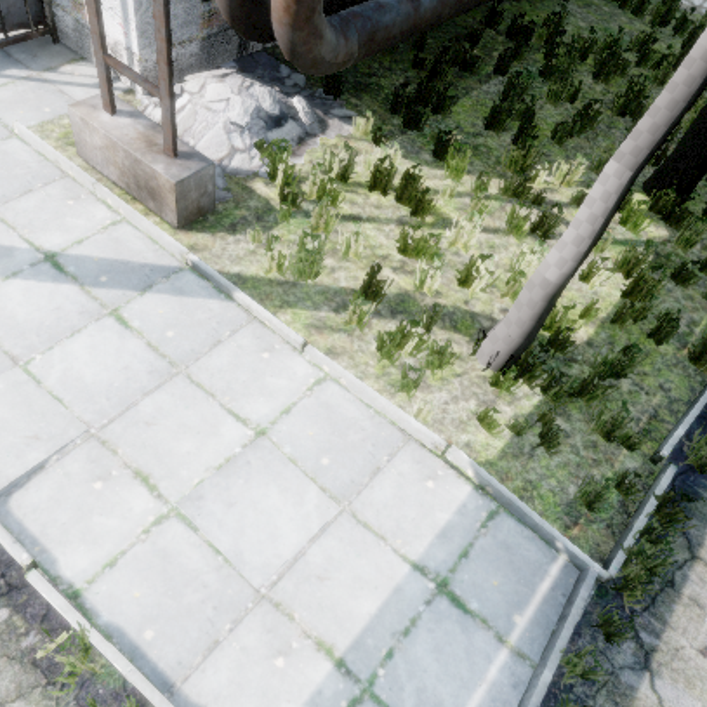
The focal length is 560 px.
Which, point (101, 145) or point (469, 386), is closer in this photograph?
point (469, 386)

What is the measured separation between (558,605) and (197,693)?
2.91m

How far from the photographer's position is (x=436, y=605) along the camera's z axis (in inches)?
166

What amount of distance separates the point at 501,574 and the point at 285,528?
182cm

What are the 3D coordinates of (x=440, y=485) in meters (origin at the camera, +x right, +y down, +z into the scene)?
(0.76, 1.20, 4.93)

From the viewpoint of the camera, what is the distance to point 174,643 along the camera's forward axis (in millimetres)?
3605

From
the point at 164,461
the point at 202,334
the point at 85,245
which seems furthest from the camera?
the point at 85,245

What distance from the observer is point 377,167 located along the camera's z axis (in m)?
7.27

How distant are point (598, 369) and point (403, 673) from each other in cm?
355

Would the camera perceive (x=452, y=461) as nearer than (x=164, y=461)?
No

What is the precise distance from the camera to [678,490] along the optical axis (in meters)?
5.46

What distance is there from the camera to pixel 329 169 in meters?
7.49

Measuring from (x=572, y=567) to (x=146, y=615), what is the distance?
3487mm

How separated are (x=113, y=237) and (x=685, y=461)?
634 cm

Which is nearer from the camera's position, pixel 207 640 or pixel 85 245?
pixel 207 640

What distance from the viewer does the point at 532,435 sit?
552 cm

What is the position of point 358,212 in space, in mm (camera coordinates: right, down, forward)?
(24, -1672, 7210)

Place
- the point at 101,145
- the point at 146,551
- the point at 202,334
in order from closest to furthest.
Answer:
1. the point at 146,551
2. the point at 202,334
3. the point at 101,145

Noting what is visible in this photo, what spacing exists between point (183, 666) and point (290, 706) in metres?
0.80

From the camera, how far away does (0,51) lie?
792 cm

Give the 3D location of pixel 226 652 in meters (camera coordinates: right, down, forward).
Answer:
(-0.91, 2.14, 3.65)

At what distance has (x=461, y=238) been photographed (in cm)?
711

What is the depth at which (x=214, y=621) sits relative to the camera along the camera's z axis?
148 inches
